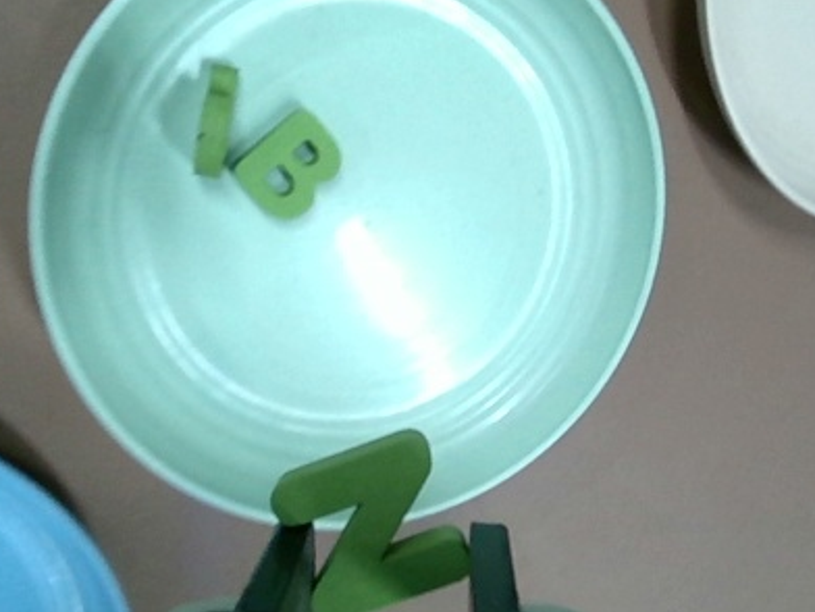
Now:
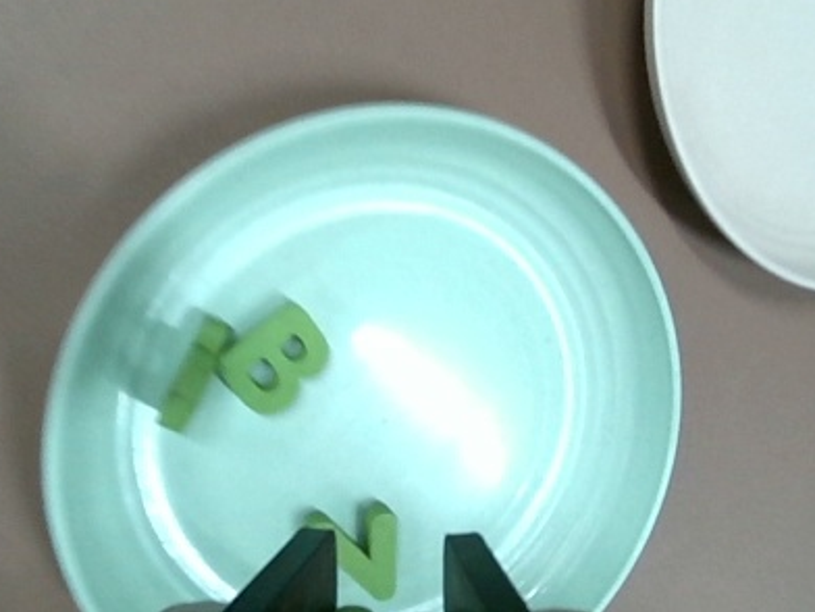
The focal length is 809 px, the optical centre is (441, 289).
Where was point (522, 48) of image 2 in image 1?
out of view
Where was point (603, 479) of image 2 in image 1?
[563, 342]
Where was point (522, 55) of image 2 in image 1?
out of view
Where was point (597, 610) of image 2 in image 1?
[529, 461]
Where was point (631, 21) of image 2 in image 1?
out of view
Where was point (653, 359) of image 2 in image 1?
[638, 232]
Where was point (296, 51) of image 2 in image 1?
out of view
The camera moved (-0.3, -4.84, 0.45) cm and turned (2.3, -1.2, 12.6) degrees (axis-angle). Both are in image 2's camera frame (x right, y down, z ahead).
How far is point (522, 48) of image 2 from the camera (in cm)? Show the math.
In image 1: out of view, so can't triangulate
Depth by eye ≈ 27.1 cm
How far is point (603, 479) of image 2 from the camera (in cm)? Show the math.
In image 1: (563, 342)
Lens distortion: small
Without the rotation = (563, 342) rotated by (-2.3, 1.2, -12.6) degrees = (593, 345)
Disparity in y = 345 − 479 = -134 px
Pixels from centre = 345 − 289 = 56 px
Depth = (focal length × move down − pixels from centre × move ahead) / disparity = (809 × (-4.84) − 56 × 0.45) / (-134) = (-3915.56 − 25.2) / (-134) = -3940.76 / (-134) = 29.4 cm
